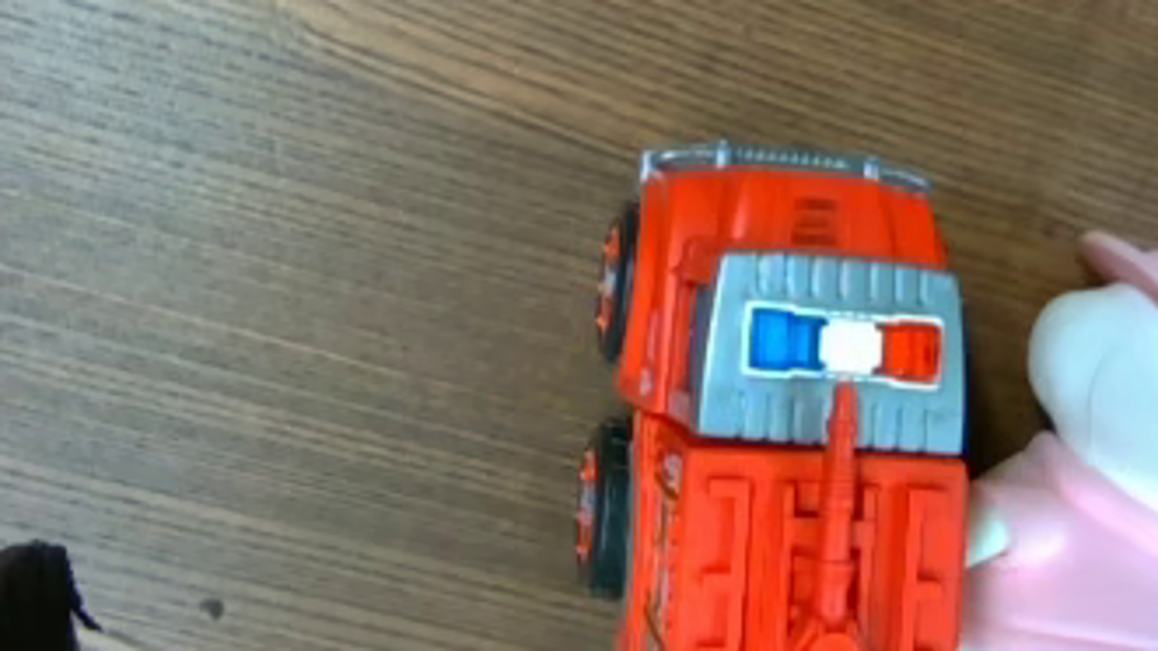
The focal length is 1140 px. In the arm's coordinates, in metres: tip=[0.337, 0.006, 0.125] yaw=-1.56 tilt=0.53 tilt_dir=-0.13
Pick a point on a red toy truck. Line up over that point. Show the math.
Red toy truck: pixel (778, 477)
Going straight down, the gripper lands at: (568, 412)
Gap right in the picture: about 0.029 m
Gap up in the picture: about -0.001 m
Picture right, in the arm's axes = (cos(yaw), sin(yaw)) = (cos(-1.56), sin(-1.56)) = (0.011, -1.000)
Picture up, in the arm's axes = (-sin(yaw), cos(yaw)) = (1.000, 0.011)
Move = gap right * picture right + gap up * picture up = 0.029 * (0.011, -1.000) + (-0.001) * (1.000, 0.011) = (-0.001, -0.029) m
Target = tip + move = (0.337, 0.006) + (-0.001, -0.029) = (0.336, -0.023) m
Distance to move = sqrt((-0.001)^2 + (-0.029)^2) = 0.029 m
Lined up already (within 0.02 m)? 0.029 >= 0.02, so no
